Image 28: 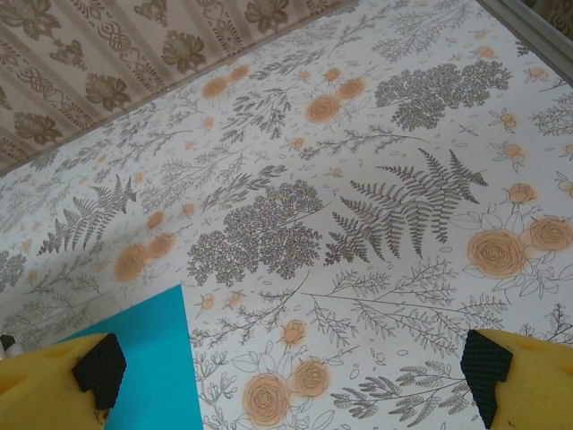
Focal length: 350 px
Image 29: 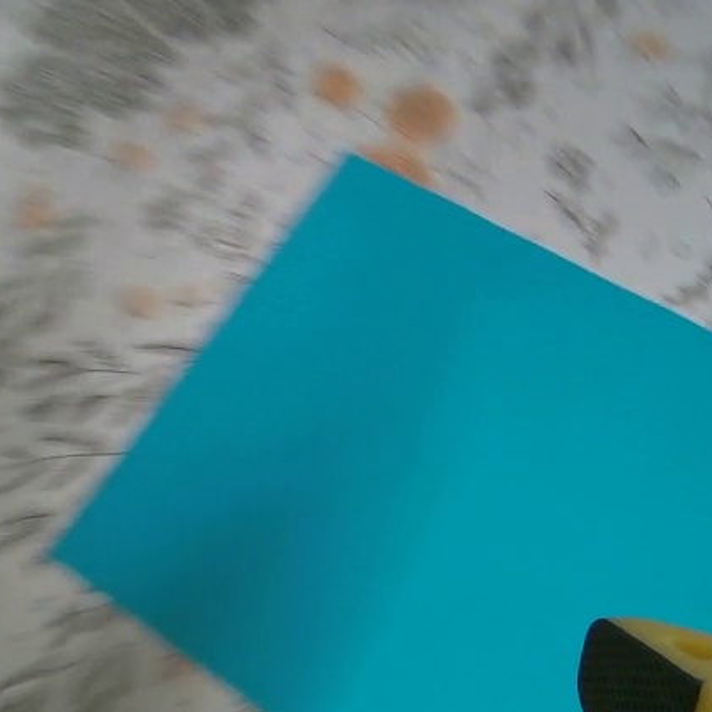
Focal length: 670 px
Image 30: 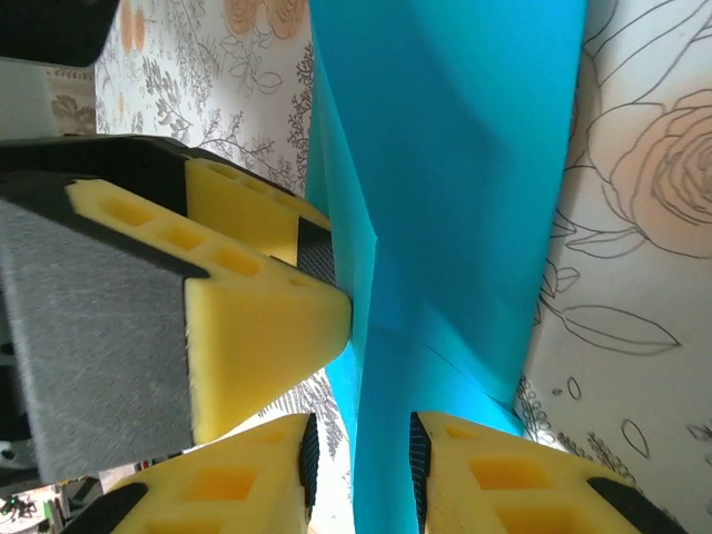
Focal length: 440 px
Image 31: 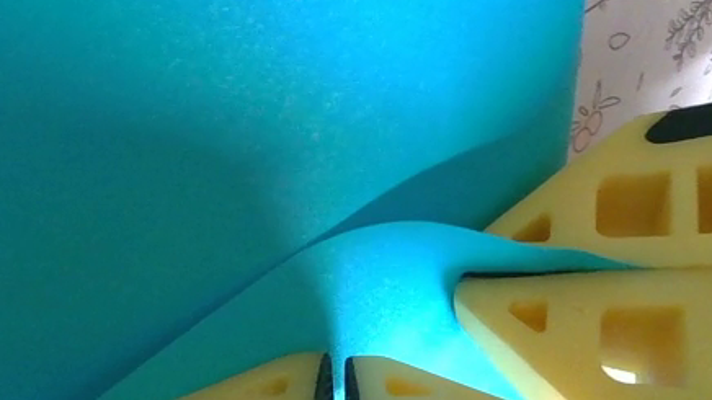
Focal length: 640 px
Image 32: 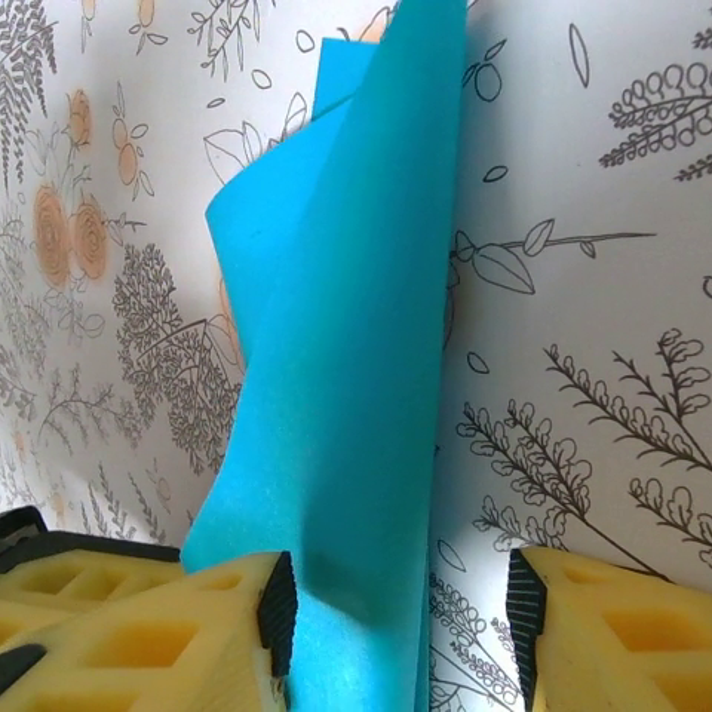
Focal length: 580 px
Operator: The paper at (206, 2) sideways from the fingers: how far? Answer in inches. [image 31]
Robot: 0.5 inches left, more or less.
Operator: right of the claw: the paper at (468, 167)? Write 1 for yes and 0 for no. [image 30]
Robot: 1
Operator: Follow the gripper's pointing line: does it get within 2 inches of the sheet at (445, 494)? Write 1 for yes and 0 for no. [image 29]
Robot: 0
